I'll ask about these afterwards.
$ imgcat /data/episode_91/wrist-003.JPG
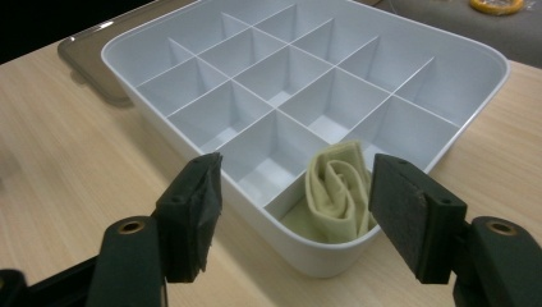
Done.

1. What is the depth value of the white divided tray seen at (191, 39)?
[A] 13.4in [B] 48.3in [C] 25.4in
A
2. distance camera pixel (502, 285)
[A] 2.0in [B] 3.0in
A
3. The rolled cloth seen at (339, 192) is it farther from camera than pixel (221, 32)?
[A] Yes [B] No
B
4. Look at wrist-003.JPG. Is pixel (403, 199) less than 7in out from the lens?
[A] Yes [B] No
A
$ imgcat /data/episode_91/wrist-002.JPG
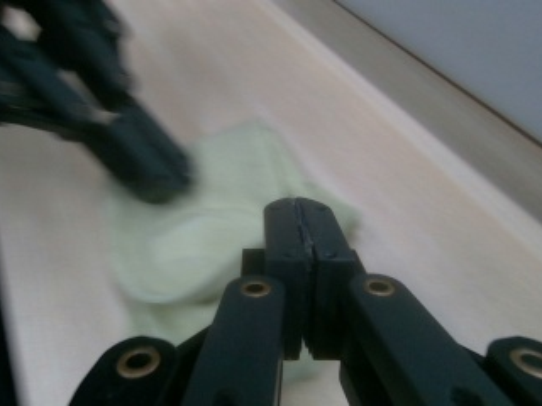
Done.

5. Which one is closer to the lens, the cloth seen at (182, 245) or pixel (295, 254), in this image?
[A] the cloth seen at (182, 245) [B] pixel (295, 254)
B
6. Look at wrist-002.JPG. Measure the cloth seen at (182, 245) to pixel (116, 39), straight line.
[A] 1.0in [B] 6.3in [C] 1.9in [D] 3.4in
D
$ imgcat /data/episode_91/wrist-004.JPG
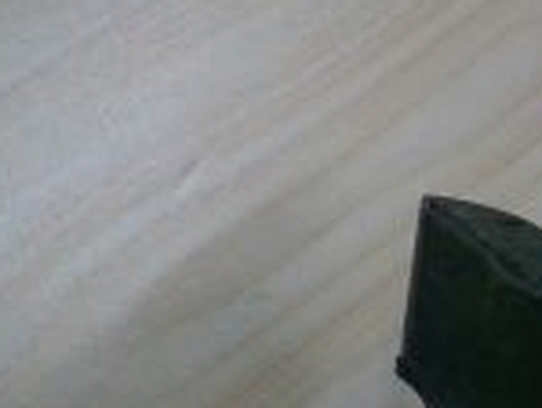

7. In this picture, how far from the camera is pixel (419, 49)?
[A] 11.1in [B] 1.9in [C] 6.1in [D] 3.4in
C
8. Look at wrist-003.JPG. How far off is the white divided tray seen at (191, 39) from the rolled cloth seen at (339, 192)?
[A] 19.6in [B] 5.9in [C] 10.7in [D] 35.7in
C
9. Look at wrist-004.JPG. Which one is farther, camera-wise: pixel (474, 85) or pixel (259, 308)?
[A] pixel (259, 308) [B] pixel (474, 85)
B
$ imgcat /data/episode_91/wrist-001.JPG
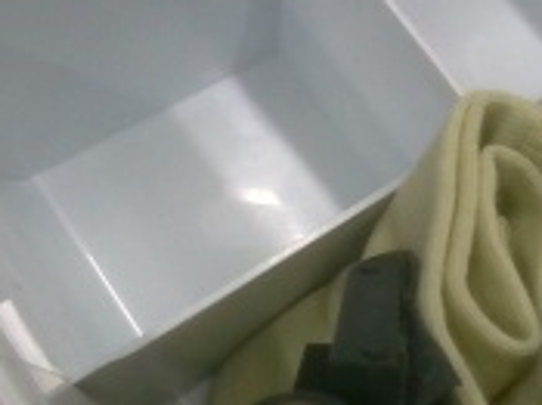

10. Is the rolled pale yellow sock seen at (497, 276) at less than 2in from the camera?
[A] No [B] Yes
A
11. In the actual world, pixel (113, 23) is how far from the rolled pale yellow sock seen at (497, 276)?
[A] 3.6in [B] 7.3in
A
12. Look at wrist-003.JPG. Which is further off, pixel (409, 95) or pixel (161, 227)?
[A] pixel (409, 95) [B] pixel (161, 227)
A
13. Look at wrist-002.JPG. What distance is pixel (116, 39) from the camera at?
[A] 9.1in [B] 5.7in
B
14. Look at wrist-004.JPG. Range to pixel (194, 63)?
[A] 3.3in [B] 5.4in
B
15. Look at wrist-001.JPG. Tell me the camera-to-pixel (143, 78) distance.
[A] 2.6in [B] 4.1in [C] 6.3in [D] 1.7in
C
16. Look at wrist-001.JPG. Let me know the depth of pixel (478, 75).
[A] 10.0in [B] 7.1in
B
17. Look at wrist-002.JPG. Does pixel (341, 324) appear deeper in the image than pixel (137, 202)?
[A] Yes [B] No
B
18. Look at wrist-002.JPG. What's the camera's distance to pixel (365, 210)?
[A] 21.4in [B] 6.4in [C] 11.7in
B
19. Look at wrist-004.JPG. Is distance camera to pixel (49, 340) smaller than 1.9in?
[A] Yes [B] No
B
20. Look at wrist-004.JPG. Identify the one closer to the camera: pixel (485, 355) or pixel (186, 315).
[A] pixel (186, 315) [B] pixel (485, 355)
B
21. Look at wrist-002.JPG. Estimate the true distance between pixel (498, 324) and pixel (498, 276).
0.7in
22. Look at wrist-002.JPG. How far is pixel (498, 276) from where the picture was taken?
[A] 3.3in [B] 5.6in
B
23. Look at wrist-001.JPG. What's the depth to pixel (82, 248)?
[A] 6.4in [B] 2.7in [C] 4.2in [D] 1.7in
A
